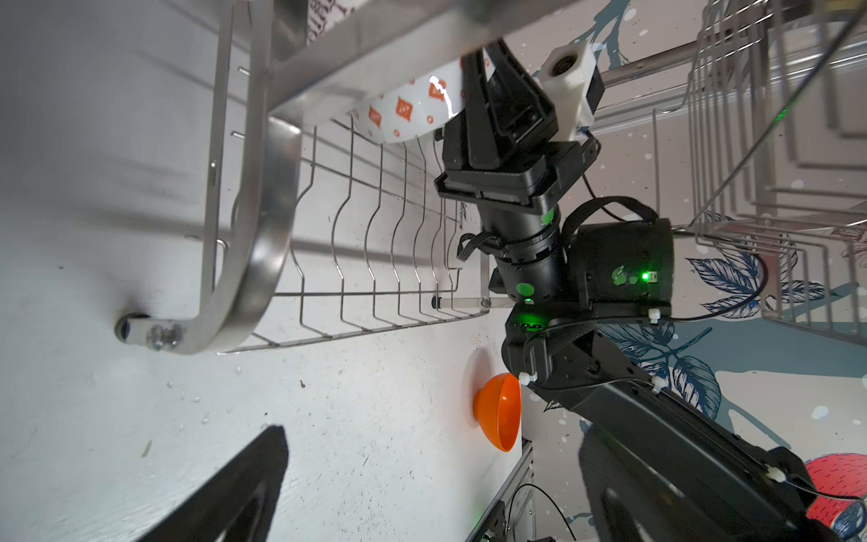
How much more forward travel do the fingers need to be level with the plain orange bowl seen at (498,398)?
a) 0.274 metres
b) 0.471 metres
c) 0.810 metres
a)
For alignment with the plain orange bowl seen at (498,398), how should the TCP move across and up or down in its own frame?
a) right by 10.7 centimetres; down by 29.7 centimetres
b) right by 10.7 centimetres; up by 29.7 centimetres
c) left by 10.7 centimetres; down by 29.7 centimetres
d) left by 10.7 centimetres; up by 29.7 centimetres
a)
